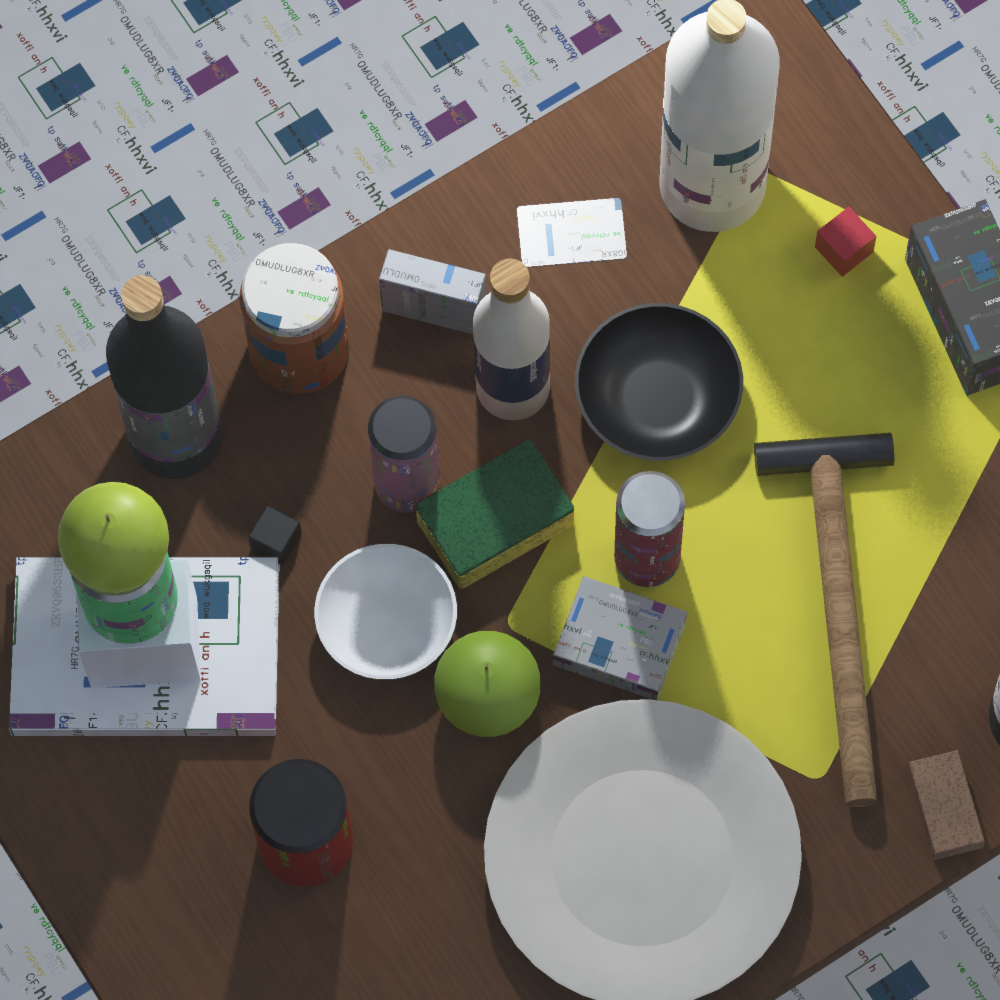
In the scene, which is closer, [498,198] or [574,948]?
[574,948]

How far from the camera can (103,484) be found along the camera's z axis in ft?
10.317

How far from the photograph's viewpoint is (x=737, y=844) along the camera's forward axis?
333.3 cm

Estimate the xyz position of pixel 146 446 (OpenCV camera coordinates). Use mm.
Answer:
(-280, -42, 3385)

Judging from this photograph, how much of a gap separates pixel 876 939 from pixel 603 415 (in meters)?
0.888

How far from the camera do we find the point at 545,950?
3294 mm

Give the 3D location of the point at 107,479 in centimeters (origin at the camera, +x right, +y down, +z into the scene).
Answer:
(-31.6, -1.7, 344.6)

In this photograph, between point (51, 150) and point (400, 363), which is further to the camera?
point (51, 150)

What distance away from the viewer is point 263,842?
3.245 meters

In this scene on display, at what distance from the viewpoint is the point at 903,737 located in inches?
132.49

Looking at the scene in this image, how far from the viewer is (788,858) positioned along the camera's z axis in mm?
3313

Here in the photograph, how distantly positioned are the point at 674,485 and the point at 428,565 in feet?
0.730

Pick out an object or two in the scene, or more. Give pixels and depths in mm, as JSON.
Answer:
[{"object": "card", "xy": [571, 232], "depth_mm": 3512}, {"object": "bottle", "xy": [718, 118], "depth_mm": 3301}]

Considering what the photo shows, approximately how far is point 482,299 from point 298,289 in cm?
14.5

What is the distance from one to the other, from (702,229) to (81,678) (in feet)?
2.066

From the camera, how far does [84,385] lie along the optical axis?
4332mm

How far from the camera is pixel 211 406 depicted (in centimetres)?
336.6
